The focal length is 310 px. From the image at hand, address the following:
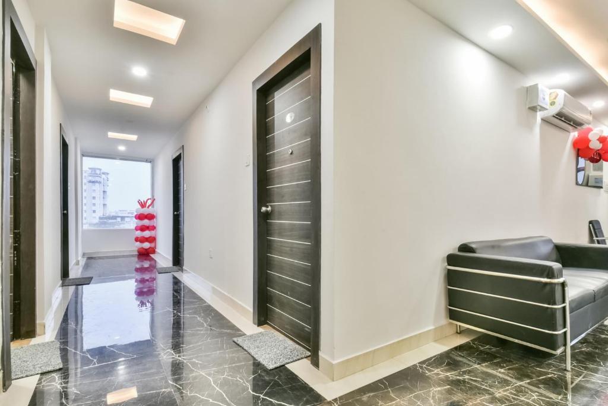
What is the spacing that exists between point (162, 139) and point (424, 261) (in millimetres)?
6287

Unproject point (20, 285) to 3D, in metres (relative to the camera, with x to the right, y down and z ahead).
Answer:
(-2.37, 0.69, 2.57)

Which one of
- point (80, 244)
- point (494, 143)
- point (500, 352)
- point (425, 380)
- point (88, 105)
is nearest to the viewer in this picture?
point (425, 380)

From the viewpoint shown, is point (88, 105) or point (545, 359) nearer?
point (545, 359)

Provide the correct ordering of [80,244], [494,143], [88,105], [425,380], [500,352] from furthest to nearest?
[80,244] → [88,105] → [494,143] → [500,352] → [425,380]

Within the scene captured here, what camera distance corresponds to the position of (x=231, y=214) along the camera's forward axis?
3488 mm

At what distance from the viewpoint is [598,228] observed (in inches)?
189

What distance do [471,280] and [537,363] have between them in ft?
2.14

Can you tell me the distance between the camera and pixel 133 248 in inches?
349

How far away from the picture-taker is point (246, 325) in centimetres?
287

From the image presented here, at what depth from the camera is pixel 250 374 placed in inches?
77.6

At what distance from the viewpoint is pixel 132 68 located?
138 inches

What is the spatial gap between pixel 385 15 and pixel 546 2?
1576 millimetres

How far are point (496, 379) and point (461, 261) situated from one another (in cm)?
84

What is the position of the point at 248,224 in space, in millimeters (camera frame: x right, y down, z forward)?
(-556, 220, 3078)

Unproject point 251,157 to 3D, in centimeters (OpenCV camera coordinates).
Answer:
(-51, -44, 301)

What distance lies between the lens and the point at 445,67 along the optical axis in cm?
261

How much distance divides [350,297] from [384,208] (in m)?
0.66

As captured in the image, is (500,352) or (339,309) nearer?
(339,309)

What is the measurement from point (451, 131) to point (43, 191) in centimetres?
365

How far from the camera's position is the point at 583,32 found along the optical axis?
9.96 feet

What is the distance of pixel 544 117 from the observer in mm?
3676

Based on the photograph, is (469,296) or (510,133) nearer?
(469,296)
